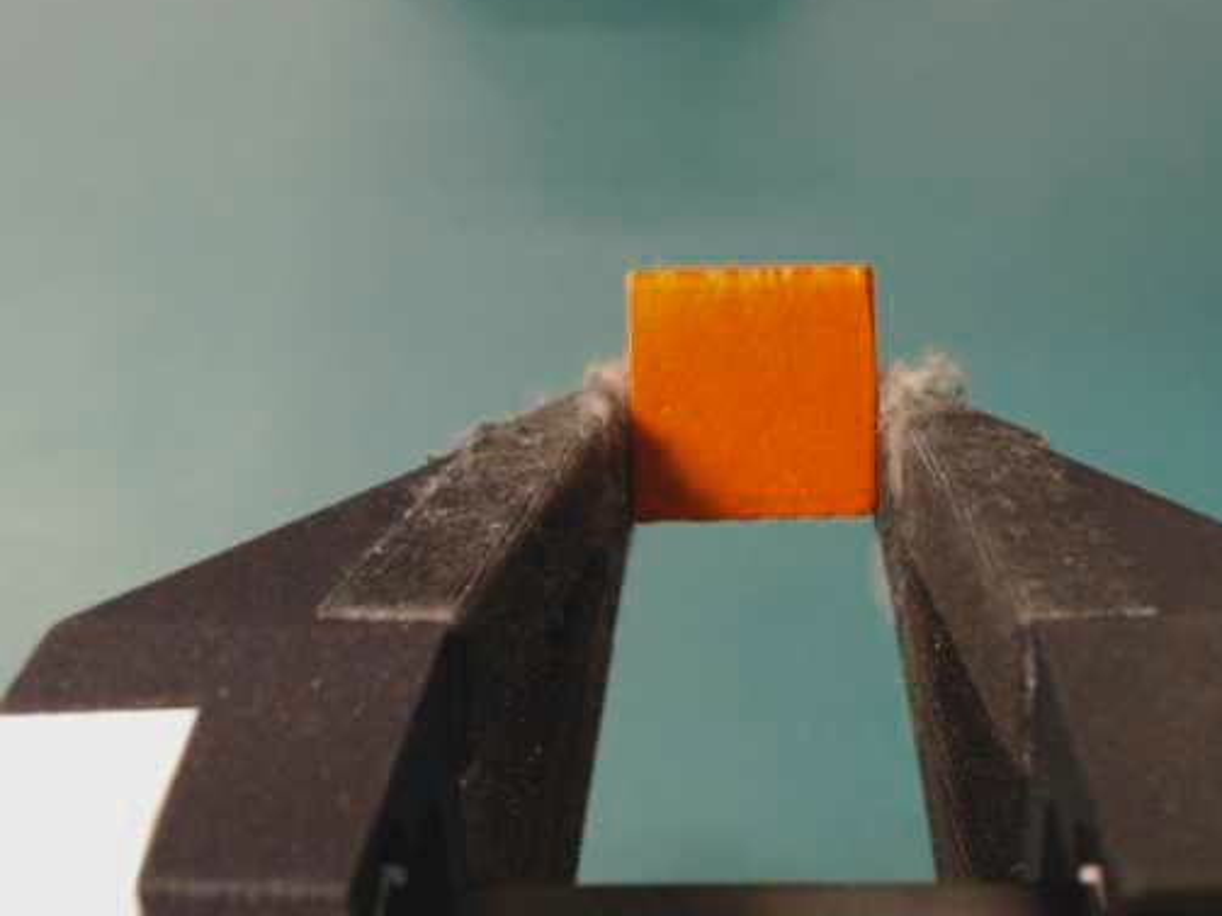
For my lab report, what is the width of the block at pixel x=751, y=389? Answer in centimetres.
The span of the block at pixel x=751, y=389 from edge to edge is 2.5 cm.
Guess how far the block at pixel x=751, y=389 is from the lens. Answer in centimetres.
The camera is separated from the block at pixel x=751, y=389 by 15.5 cm.
